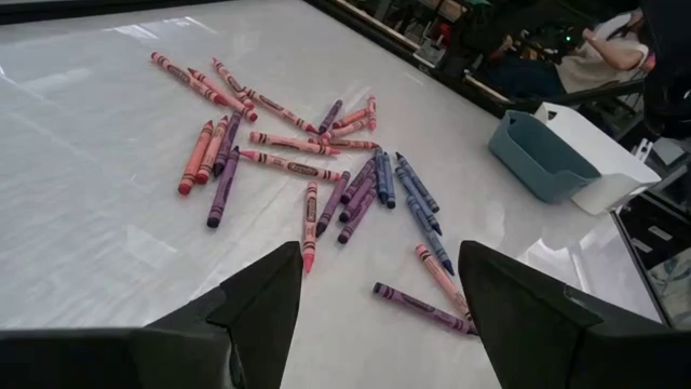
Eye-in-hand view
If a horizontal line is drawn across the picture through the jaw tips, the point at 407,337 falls below it.
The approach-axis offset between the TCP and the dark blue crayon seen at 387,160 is 25.1 centimeters.
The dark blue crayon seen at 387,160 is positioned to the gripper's right.
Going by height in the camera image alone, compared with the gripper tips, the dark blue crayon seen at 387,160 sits higher.
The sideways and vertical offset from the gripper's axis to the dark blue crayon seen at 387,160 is 2.9 centimeters to the right and 3.2 centimeters down.
